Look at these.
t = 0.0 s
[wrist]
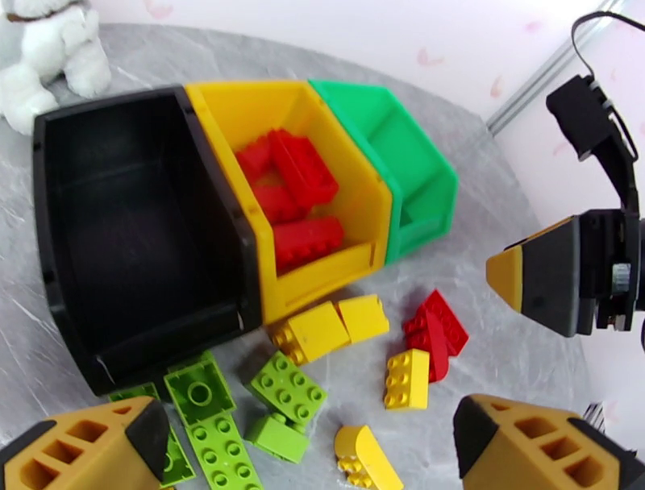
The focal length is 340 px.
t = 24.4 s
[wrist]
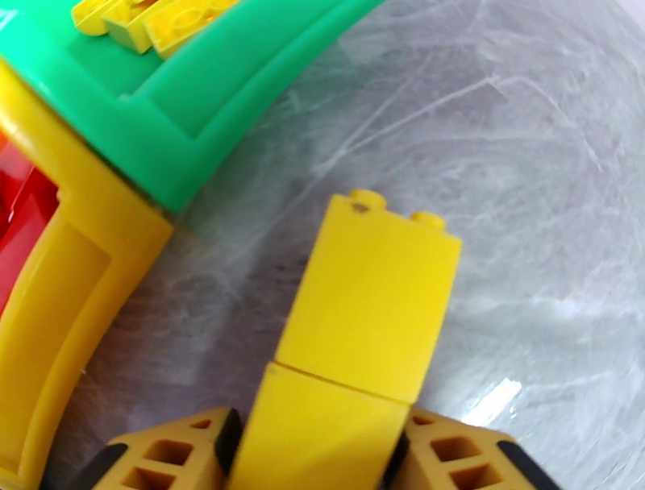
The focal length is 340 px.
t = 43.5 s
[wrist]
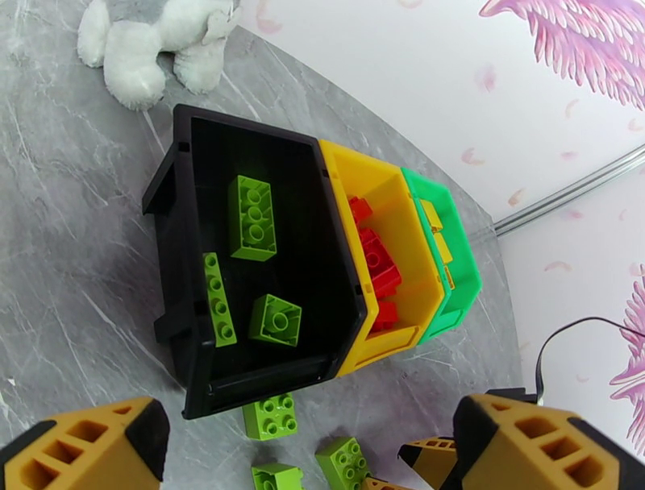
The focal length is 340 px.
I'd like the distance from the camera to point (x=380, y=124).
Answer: Close to 54.5 cm.
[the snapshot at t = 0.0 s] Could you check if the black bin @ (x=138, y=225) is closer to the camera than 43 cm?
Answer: Yes
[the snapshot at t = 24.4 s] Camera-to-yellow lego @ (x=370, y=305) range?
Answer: Its depth is about 6.8 cm.
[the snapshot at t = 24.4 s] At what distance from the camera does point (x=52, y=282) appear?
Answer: That's 6.2 cm.
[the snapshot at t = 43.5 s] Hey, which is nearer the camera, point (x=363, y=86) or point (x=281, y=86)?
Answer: It looks like point (x=281, y=86) is nearer.
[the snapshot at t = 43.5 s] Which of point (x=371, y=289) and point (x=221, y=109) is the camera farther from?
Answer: That's point (x=221, y=109).
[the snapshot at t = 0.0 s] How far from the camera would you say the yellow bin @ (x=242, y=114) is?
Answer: Estimated at 27.2 cm.
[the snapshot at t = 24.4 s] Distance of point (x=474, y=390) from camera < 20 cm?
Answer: Yes
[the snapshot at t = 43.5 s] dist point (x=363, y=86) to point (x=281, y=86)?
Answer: Roughly 17.1 cm in a straight line.
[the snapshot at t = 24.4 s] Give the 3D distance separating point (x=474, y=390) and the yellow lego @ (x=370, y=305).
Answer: ~5.9 cm
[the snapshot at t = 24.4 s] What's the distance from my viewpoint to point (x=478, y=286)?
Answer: Estimated at 10.0 cm.
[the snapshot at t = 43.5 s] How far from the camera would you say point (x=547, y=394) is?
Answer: Maybe 61.3 cm.
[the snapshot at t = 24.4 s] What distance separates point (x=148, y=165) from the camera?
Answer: I'd say 6.7 cm.
